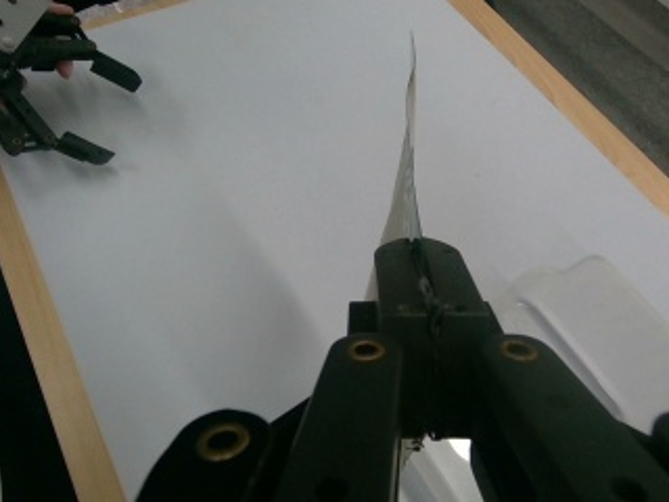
Check whether the distance from the camera to pixel x=368, y=32 exceeds 1 m. Answer yes or no. -> No
Check whether the distance from the camera to pixel x=655, y=224 exceeds 0.9 m. Answer yes or no. -> No
Check whether the distance from the camera to pixel x=354, y=237 exceeds 0.22 m. Answer yes or no. -> Yes
Check whether the distance from the camera to pixel x=559, y=141 exceeds 0.9 m. Answer yes or no. -> No
